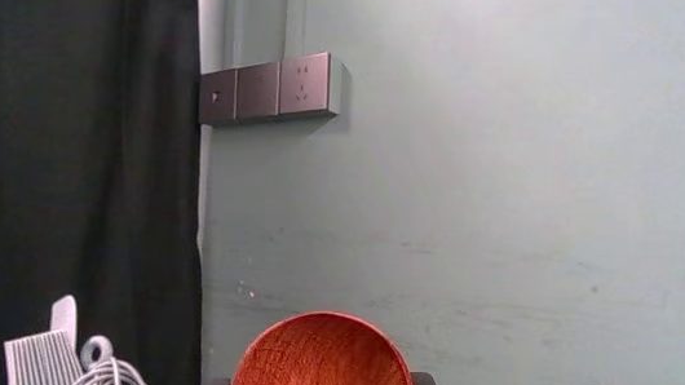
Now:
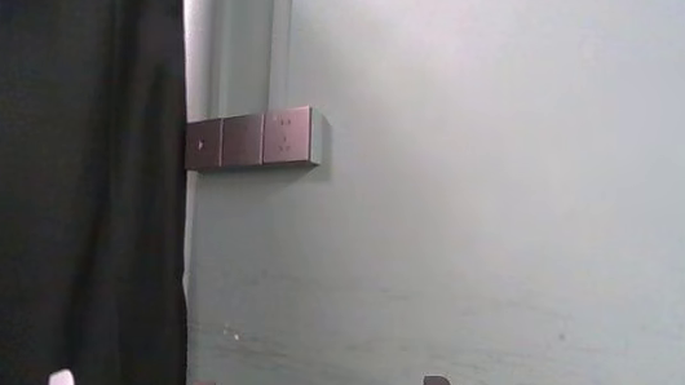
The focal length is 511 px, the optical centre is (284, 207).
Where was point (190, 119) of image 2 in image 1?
[204, 70]
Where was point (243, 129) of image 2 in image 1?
[259, 79]
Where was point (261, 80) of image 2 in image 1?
[277, 28]
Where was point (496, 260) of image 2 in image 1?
[525, 210]
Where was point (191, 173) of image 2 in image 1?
[205, 127]
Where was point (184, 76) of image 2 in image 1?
[197, 26]
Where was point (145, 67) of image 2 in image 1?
[156, 16]
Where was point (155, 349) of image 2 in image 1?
[169, 306]
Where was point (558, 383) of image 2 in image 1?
[589, 337]
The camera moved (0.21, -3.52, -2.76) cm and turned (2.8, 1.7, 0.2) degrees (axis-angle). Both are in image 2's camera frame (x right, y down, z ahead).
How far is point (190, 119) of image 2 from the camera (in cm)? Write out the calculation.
Match in image 1: (204, 70)
Lens distortion: small
Corrected for the turn = (204, 70) rotated by (-2.8, -1.7, -0.2) degrees = (189, 96)
Parallax in y = 96 − 119 = -23 px
Pixels from centre = 96 − 207 = -111 px
Depth = (focal length × move down − pixels from centre × move ahead) / parallax = (511 × (-3.52) − (-111) × (-2.76)) / (-23) = (-1798.72 − 306.36) / (-23) = -2105.08 / (-23) = 91.5 cm
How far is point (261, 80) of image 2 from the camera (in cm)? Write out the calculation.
Match in image 1: (277, 28)
Lens distortion: small
Corrected for the turn = (277, 28) rotated by (-2.8, -1.7, -0.2) degrees = (261, 55)
Parallax in y = 55 − 80 = -25 px
Pixels from centre = 55 − 207 = -152 px
Depth = (focal length × move down − pixels from centre × move ahead) / parallax = (511 × (-3.52) − (-152) × (-2.76)) / (-25) = (-1798.72 − 419.52) / (-25) = -2218.24 / (-25) = 88.7 cm
